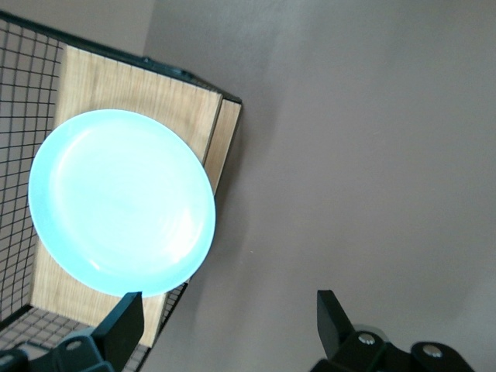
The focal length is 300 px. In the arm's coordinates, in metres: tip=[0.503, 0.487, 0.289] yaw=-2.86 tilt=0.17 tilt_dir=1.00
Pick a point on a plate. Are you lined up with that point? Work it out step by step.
Plate: pixel (122, 203)
Going straight down, the gripper lands at: (265, 183)
Offset right in the image ~ -0.129 m
Offset up in the image ~ 0.014 m (as if seen from straight overhead; perspective puts the point's pixel below the landing spot)
Image right, in the arm's axes = (cos(yaw), sin(yaw)) = (cos(-2.86), sin(-2.86)) = (-0.961, -0.278)
Image up, in the arm's axes = (-sin(yaw), cos(yaw)) = (0.278, -0.961)
Move = offset right * image right + offset up * image up = -0.129 * (-0.961, -0.278) + 0.014 * (0.278, -0.961) = (0.128, 0.022) m
Target = tip + move = (0.503, 0.487) + (0.128, 0.022) = (0.631, 0.509) m
Distance to move = sqrt(0.128**2 + 0.022**2) = 0.130 m
Lined up (within 0.02 m)? 0.130 >= 0.02, so no
